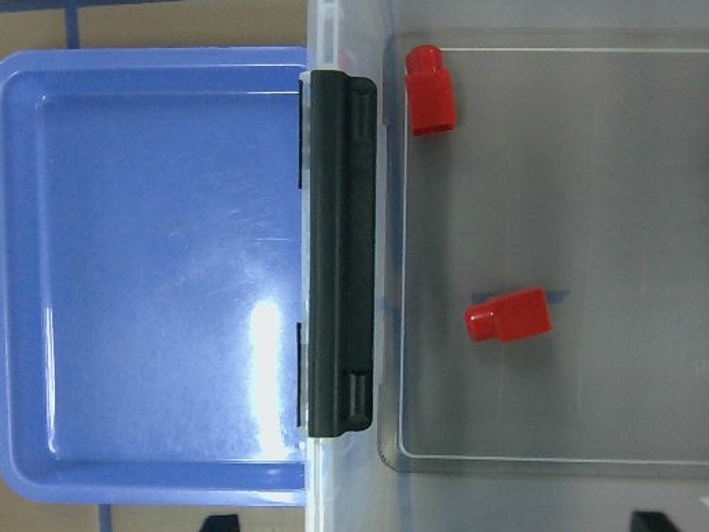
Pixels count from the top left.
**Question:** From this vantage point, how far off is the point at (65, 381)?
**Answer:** 509 millimetres

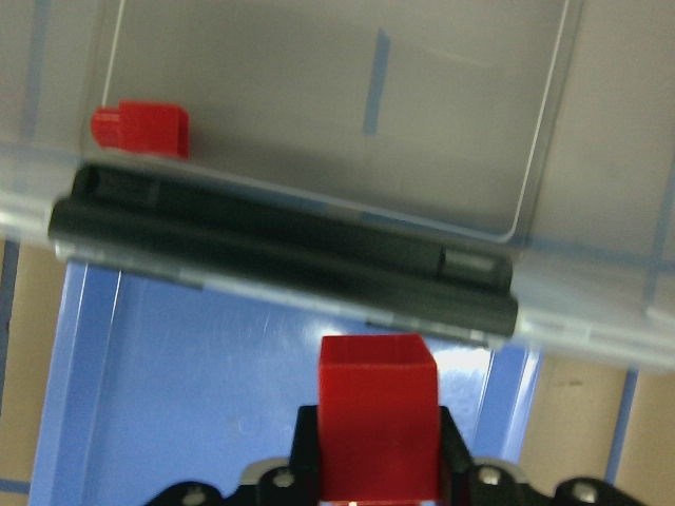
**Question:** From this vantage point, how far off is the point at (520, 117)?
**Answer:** 359 millimetres

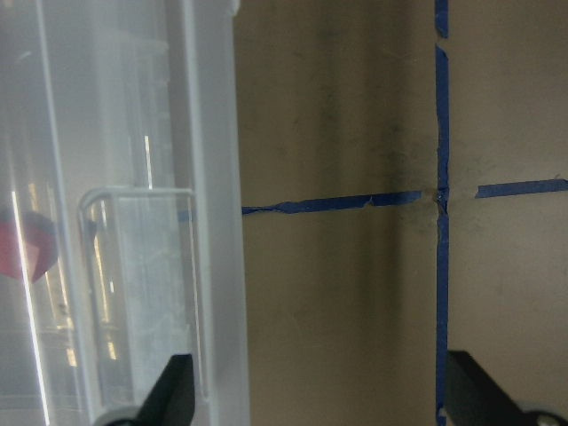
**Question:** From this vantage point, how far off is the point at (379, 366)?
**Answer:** 357 millimetres

